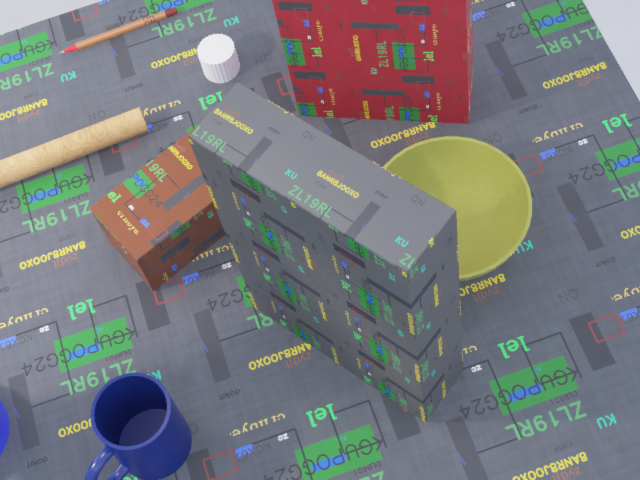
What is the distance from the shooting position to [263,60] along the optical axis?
123.1 cm

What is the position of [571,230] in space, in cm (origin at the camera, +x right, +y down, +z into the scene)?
(22.5, -0.9, 110.2)

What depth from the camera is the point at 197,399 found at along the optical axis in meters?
1.07

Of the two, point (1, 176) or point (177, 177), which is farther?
point (1, 176)

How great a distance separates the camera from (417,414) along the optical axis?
103.1 cm

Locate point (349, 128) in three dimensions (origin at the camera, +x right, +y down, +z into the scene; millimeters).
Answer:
(28, -107, 1181)

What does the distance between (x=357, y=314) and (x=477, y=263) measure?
20.3 centimetres

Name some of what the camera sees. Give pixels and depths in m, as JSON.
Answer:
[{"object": "box", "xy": [337, 248], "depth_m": 0.835}, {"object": "cap", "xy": [218, 58], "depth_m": 1.199}]

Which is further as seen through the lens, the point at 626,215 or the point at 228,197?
the point at 626,215

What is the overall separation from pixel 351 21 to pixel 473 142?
15.6 centimetres

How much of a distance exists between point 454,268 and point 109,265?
1.304ft

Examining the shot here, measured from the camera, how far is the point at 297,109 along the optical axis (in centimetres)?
119.9

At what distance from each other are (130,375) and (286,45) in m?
0.32

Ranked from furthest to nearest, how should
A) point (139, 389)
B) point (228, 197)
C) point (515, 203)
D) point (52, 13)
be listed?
point (52, 13), point (515, 203), point (139, 389), point (228, 197)

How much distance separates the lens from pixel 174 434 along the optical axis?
1.00 metres

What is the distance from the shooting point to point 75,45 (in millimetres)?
1260

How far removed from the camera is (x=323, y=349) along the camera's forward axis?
1063 mm

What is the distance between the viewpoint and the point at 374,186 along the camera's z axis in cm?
81.9
